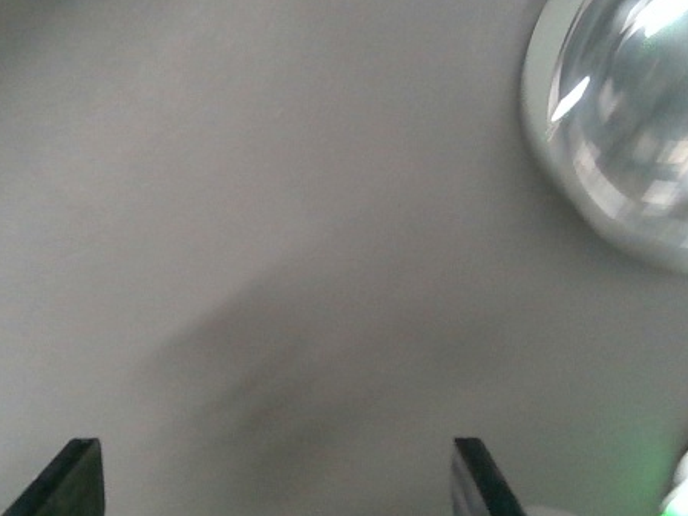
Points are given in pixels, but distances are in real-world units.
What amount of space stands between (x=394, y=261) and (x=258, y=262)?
142mm

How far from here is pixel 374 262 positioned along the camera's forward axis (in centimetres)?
60.6

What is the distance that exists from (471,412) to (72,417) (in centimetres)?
49.8

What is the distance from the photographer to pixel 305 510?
75.4 cm

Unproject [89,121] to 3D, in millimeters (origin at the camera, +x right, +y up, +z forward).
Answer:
(-259, 139, 583)

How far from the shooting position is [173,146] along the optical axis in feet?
1.912

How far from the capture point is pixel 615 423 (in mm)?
645

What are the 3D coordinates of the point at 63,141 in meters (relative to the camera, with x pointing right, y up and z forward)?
(-0.292, 0.121, 0.595)

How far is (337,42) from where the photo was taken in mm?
525

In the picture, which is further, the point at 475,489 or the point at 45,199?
the point at 45,199

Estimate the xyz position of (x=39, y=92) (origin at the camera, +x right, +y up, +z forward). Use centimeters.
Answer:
(-30.9, 16.8, 57.7)

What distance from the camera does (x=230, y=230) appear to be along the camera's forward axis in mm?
612

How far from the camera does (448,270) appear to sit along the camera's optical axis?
1.968 feet

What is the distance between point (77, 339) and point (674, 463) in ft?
2.247

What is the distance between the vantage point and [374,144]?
1.831 ft

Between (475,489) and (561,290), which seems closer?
(475,489)

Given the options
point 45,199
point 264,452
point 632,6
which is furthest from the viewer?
point 264,452

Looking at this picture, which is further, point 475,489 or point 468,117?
point 468,117

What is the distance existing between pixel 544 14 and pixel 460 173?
152mm

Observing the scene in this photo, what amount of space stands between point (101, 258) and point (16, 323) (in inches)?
6.38

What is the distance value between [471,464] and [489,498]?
0.61 inches

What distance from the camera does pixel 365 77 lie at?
0.535m

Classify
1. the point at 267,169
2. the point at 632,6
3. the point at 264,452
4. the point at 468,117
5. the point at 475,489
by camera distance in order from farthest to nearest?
the point at 264,452 → the point at 267,169 → the point at 468,117 → the point at 632,6 → the point at 475,489
